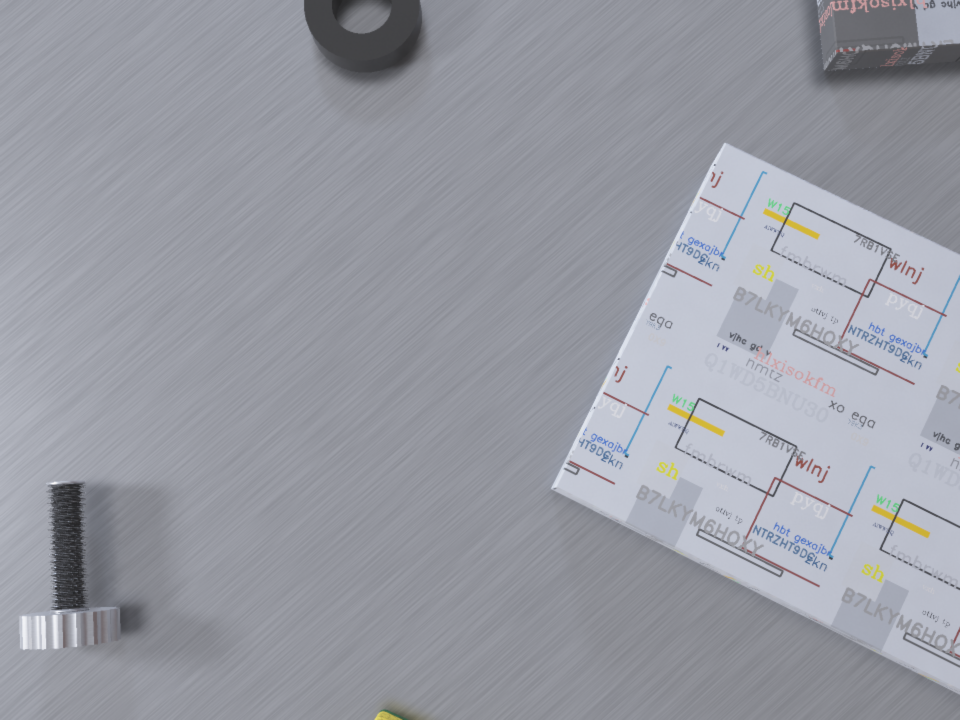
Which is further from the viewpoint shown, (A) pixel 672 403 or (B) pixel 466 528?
(B) pixel 466 528

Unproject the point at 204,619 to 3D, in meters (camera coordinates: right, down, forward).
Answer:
(-0.143, 0.134, 0.671)

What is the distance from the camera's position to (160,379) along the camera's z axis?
0.69 meters

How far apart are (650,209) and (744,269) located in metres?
0.08

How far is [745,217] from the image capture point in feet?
2.10

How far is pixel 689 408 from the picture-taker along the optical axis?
0.63 meters

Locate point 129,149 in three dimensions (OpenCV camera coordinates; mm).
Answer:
(-190, -114, 701)

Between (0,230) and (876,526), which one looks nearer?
(876,526)

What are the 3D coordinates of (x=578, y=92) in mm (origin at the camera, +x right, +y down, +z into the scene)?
(53, -145, 699)

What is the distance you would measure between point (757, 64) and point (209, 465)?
0.36 m

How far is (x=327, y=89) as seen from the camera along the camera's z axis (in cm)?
70.2

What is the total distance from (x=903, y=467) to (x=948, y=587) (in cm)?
6.0

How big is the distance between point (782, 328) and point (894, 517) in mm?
105

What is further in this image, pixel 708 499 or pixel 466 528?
pixel 466 528

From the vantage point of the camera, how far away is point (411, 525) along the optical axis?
0.67 m

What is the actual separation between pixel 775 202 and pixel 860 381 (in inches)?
3.82

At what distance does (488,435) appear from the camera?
0.68 m

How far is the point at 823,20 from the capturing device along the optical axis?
691 millimetres

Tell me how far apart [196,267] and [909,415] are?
373 mm

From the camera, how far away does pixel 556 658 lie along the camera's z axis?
26.18 inches

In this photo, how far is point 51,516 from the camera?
650 mm
